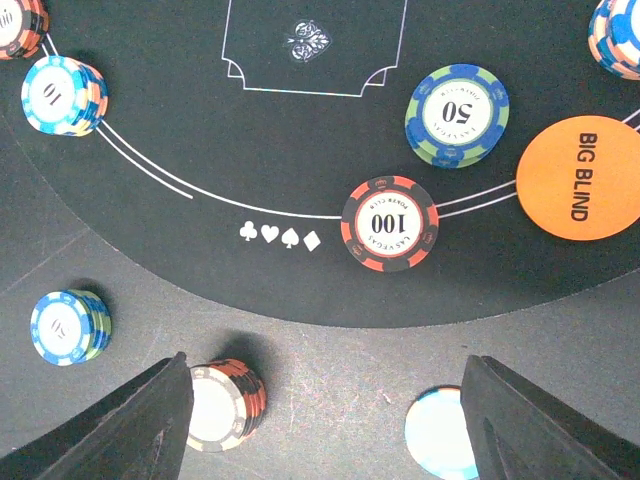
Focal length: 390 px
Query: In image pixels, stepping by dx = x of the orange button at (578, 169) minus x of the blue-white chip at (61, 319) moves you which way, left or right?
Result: Right
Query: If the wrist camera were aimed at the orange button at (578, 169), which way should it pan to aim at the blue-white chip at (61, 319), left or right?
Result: Left
